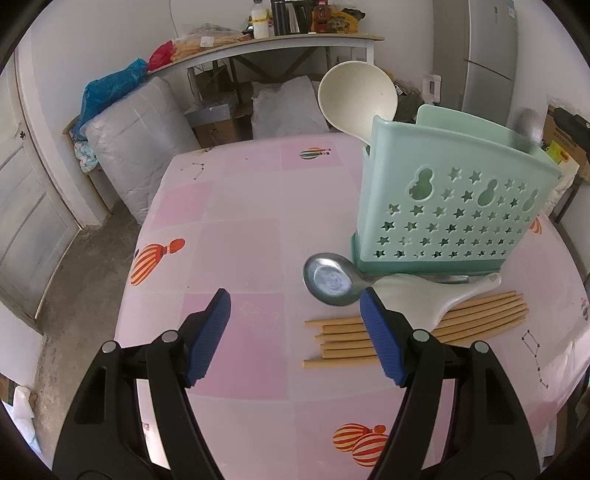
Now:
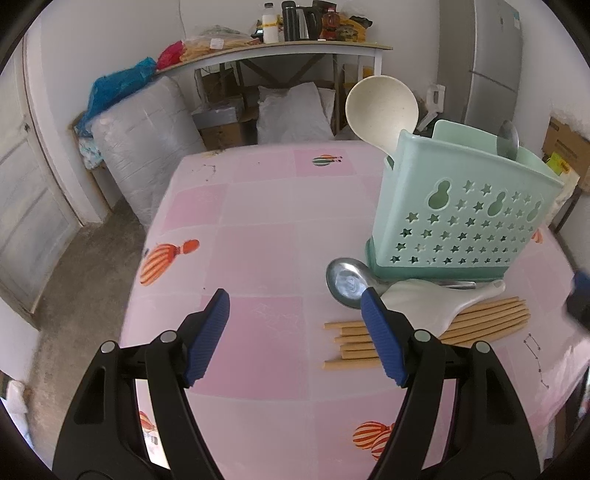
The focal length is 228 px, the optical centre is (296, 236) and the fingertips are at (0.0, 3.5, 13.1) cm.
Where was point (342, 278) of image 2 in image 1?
[322, 274]
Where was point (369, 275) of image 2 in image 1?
[353, 271]
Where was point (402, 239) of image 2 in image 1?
[384, 233]
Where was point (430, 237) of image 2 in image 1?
[415, 230]
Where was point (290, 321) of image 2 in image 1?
[270, 318]
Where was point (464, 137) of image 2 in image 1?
[450, 122]
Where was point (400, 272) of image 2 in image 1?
[386, 267]
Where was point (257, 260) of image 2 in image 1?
[240, 257]
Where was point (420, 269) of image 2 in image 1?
[407, 263]
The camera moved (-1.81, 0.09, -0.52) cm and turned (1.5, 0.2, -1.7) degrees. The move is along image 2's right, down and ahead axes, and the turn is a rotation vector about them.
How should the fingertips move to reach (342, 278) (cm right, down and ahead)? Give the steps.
Match in image 1: (322, 274)
Lens distortion: small
Without the rotation = (322, 274) rotated by (-1.5, -0.2, 1.7) degrees = (320, 281)
Disparity in x = 320 - 342 = -22 px
Pixels from centre = 320 - 296 = 24 px
Depth = (focal length * move right - pixels from centre * move ahead) / disparity = (228 * (-1.81) - 24 * (-0.52)) / (-22) = (-412.68 - (-12.48)) / (-22) = -400.2 / (-22) = 18.2 cm
Right of the camera = (x - centre x) * depth / focal length = (342 - 296) * 18.2 / 228 = 3.7 cm
Down from the camera = (y - centre y) * depth / focal length = (278 - 236) * 18.2 / 228 = 3.4 cm
From the fingertips = (right, down, depth) - fingertips = (3.7, 3.4, 18.2) - (0.0, 3.5, 13.1) = (3.7, -0.1, 5.1) cm
Would the fingertips close on that exact spot? no
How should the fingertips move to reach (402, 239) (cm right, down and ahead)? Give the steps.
Match in image 1: (384, 233)
Lens distortion: too large to triangulate
Estimated depth ≈ 16.0 cm
Right of the camera ≈ 8.0 cm
Down from the camera ≈ 0.3 cm
From the fingertips = (right, down, depth) - fingertips = (8.0, 0.3, 16.0) - (0.0, 3.5, 13.1) = (8.0, -3.2, 2.9) cm
Would the fingertips close on that exact spot? no
